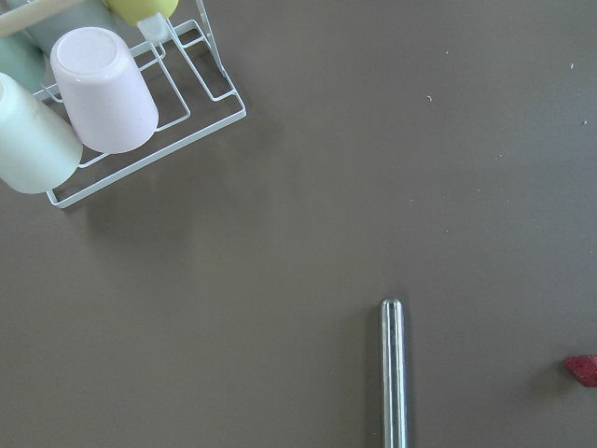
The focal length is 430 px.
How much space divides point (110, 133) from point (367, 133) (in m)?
0.264

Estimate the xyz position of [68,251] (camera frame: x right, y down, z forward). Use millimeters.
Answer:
(-241, 26, 454)

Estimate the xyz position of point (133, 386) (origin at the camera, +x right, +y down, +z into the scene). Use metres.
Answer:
(-0.162, 0.157, 0.425)

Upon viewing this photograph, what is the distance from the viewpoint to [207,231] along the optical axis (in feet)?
1.505

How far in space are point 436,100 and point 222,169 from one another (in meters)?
0.253

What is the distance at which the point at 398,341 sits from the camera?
0.423 metres

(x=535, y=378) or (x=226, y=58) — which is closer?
(x=535, y=378)

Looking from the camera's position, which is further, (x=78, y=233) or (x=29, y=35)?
(x=78, y=233)

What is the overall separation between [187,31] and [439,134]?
31.5 cm

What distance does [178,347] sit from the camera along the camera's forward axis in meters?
0.433

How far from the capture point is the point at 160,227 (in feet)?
1.508

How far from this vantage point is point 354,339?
1.431ft

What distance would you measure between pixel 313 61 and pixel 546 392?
0.428 metres

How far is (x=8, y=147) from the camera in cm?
33.2

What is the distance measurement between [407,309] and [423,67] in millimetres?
277

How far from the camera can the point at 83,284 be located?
44.6cm

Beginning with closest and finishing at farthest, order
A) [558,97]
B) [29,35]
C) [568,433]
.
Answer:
[29,35] < [568,433] < [558,97]

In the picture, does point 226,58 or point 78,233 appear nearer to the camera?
point 78,233

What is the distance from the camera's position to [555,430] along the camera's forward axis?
0.419 m

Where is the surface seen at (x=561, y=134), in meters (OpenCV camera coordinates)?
(0.294, -0.103, 0.485)

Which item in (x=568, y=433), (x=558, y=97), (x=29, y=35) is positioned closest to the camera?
(x=29, y=35)

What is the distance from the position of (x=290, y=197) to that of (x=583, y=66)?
377 millimetres

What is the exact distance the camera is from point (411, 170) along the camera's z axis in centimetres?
47.5
